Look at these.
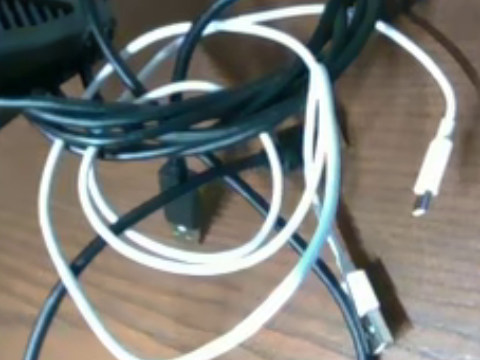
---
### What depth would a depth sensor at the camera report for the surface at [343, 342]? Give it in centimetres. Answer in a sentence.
The estimated depth of the surface at [343, 342] from the camera is 23.9 cm.

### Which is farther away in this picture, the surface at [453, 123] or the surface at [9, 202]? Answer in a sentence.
Comparing the surface at [453, 123] with the surface at [9, 202], the object at greater depth is the surface at [9, 202].

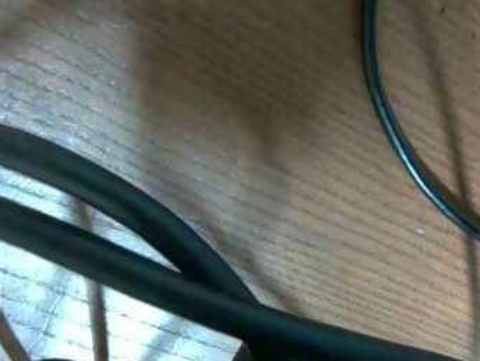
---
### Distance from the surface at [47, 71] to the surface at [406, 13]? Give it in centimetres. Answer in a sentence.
Between the surface at [406, 13] and the surface at [47, 71], the distance is 10.1 cm.

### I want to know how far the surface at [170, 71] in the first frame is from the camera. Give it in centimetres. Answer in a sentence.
Measured from the camera, the surface at [170, 71] in the first frame is 30.6 cm away.

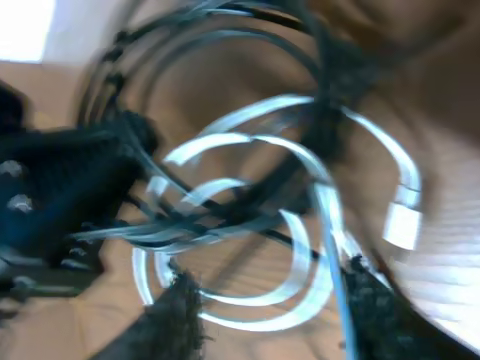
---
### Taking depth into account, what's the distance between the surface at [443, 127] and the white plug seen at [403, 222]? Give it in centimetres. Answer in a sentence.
The surface at [443, 127] and the white plug seen at [403, 222] sit about 4.8 cm from each other.

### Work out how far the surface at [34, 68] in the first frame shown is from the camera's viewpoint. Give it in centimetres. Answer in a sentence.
From where the picture was taken, the surface at [34, 68] in the first frame shown is about 22.9 cm away.

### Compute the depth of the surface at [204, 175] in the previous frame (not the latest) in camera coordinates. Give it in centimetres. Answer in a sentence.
In camera coordinates, the surface at [204, 175] in the previous frame (not the latest) has a depth of 14.0 cm.

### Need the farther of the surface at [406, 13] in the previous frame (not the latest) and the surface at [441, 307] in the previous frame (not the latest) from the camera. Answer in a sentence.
Out of the surface at [406, 13] in the previous frame (not the latest) and the surface at [441, 307] in the previous frame (not the latest), the one further from the camera is the surface at [441, 307] in the previous frame (not the latest).

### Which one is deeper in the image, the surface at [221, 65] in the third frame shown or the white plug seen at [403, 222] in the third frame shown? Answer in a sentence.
Of the white plug seen at [403, 222] in the third frame shown and the surface at [221, 65] in the third frame shown, the more distant from the viewpoint is the surface at [221, 65] in the third frame shown.

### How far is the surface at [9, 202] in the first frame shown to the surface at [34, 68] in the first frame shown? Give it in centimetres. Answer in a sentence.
The Euclidean distance from the surface at [9, 202] in the first frame shown to the surface at [34, 68] in the first frame shown measures 14.7 cm.

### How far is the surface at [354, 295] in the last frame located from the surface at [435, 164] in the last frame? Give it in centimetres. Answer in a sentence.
The surface at [354, 295] in the last frame and the surface at [435, 164] in the last frame are 9.0 cm apart.

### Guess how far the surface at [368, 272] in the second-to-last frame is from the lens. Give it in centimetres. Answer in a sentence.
The picture puts the surface at [368, 272] in the second-to-last frame at a depth of 15.6 cm.

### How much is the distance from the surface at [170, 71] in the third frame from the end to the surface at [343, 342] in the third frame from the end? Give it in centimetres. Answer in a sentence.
A straight line from the surface at [170, 71] in the third frame from the end to the surface at [343, 342] in the third frame from the end would be 14.1 cm long.

